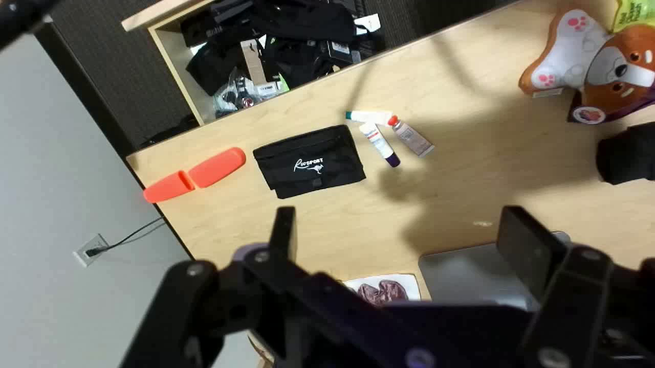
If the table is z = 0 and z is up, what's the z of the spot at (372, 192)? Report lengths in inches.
It's 0.0 inches up.

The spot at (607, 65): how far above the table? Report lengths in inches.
Its height is 2.2 inches.

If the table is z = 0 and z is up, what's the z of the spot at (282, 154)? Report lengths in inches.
Its height is 0.8 inches.

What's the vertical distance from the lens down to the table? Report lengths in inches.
It's 21.7 inches up.

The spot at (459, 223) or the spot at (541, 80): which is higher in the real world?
The spot at (541, 80) is higher.

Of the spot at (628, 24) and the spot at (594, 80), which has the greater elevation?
The spot at (594, 80) is higher.

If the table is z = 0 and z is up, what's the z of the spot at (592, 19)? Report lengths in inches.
Its height is 0.7 inches.

